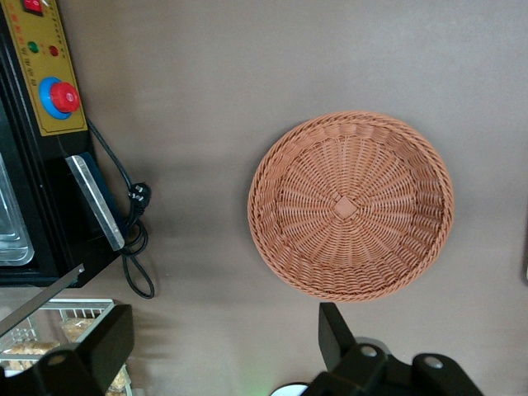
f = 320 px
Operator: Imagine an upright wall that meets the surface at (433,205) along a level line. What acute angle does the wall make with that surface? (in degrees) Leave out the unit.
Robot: 32
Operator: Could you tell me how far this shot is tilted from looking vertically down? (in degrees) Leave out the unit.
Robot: 19
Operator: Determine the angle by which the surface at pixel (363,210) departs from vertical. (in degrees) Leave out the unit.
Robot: 88
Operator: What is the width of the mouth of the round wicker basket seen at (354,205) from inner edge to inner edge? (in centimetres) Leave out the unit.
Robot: 27.2
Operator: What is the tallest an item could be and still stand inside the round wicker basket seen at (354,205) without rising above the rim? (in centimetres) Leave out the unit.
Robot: 4.3
